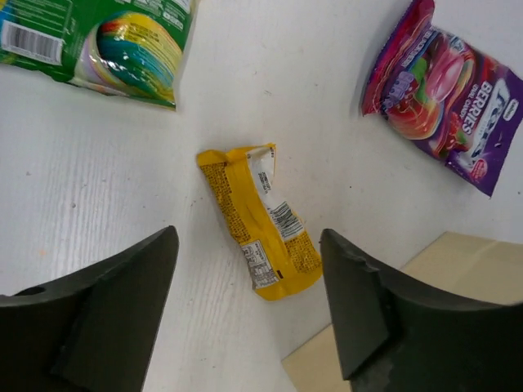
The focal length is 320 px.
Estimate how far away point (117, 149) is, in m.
0.242
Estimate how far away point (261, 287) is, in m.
0.263
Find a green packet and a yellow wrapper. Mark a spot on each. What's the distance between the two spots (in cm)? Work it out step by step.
Green packet: pixel (108, 46), depth ≈ 21.2 cm
Yellow wrapper: pixel (283, 261), depth ≈ 25.1 cm
Difference across the image ≈ 19.3 cm
Depth difference = 25.1 - 21.2 = 3.9 cm
Total distance = √(difference across the image² + depth difference²) = √(19.3² + 3.9²) = 19.7 cm
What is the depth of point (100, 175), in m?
0.240
